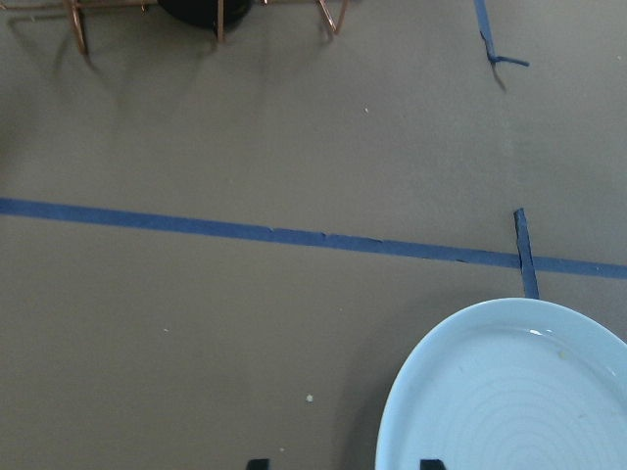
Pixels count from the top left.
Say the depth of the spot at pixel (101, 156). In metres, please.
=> Its depth is about 0.265 metres.
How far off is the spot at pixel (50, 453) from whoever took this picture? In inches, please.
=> Roughly 8.0 inches from the viewpoint.
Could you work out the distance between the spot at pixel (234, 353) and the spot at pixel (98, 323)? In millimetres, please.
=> Just about 70 millimetres.
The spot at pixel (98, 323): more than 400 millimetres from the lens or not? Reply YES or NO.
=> NO
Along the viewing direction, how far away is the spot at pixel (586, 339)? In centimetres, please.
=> About 26.5 centimetres from the camera.
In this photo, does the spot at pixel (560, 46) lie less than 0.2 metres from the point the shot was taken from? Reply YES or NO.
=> NO
